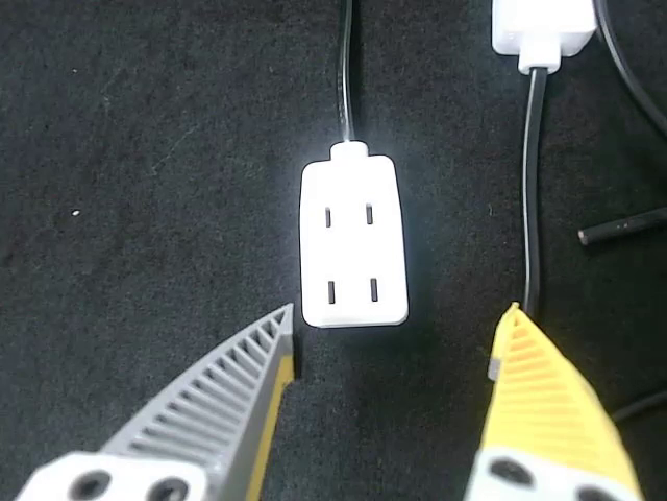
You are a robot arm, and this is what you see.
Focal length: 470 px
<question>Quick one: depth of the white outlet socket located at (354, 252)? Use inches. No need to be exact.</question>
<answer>It's roughly 5in from the lens.</answer>
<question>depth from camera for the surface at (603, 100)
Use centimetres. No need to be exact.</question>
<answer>The surface at (603, 100) sits about 15cm away.</answer>
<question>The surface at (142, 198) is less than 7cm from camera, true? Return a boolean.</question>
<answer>false</answer>
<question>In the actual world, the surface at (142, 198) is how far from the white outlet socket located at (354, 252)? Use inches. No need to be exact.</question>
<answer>Just about 3in.</answer>
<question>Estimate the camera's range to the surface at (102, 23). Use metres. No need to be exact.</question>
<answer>Maybe 0.17m.</answer>
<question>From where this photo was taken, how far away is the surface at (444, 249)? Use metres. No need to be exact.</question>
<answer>Roughly 0.15m from the viewpoint.</answer>
